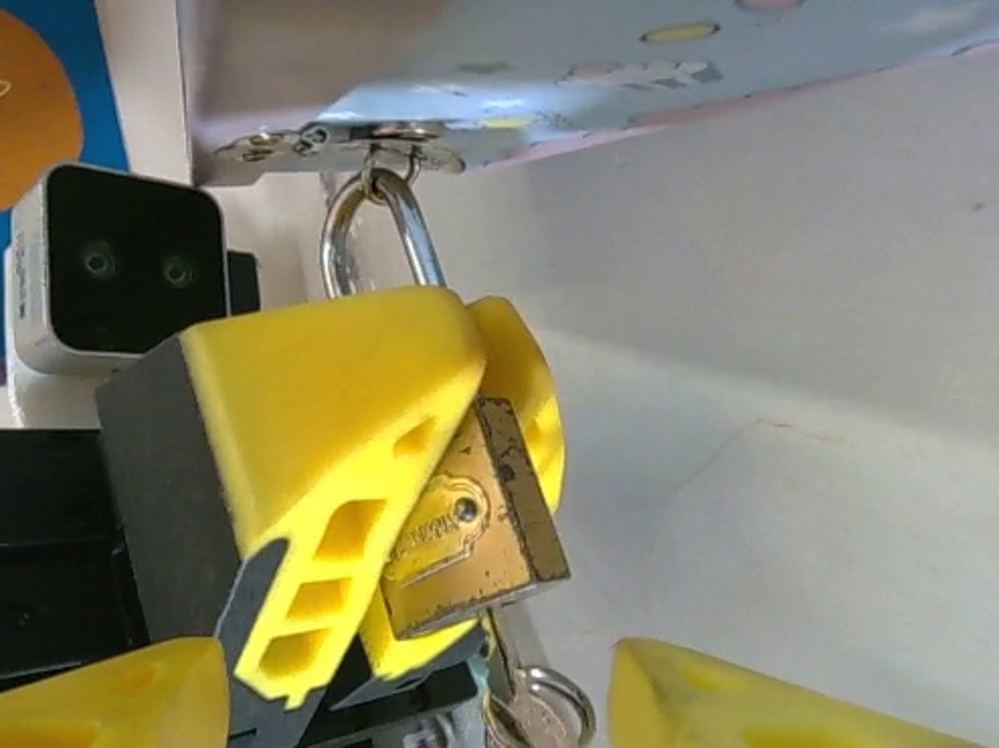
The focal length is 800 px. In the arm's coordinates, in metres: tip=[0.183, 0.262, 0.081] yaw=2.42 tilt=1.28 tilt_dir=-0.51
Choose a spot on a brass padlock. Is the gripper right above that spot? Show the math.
Brass padlock: at (478, 516)
Spot straight below the gripper: (922, 540)
Offset right in the picture ≈ -0.016 m
Offset up in the picture ≈ 0.009 m
Picture right, in the arm's axes = (cos(yaw), sin(yaw)) = (cos(2.42), sin(2.42)) = (-0.751, 0.661)
Picture up, in the arm's axes = (-sin(yaw), cos(yaw)) = (-0.661, -0.751)
Move = offset right · picture right + offset up · picture up = -0.016 · (-0.751, 0.661) + 0.009 · (-0.661, -0.751) = (0.006, -0.017) m
Goal = tip + move = (0.183, 0.262) + (0.006, -0.017) = (0.189, 0.245) m
Length of the move = √(0.006² + (-0.017)²) = 0.018 m
Lined up (within 0.02 m)? 0.018 < 0.02, so yes
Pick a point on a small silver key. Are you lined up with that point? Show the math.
Small silver key: at (532, 744)
Spot straight below the gripper: (922, 540)
Offset right in the picture ≈ 0.005 m (measured in the arm's xy plane; from this camera angle, the point appears left of the landing spot)
Offset up in the picture ≈ -0.013 m
Picture right, in the arm's axes = (cos(yaw), sin(yaw)) = (cos(2.42), sin(2.42)) = (-0.751, 0.661)
Picture up, in the arm's axes = (-sin(yaw), cos(yaw)) = (-0.661, -0.751)
Move = offset right · picture right + offset up · picture up = 0.005 · (-0.751, 0.661) + (-0.013) · (-0.661, -0.751) = (0.005, 0.013) m
Goal = tip + move = (0.183, 0.262) + (0.005, 0.013) = (0.188, 0.275) m
Length of the move = √(0.005² + 0.013²) = 0.014 m
Lined up (within 0.02 m)? 0.014 < 0.02, so yes
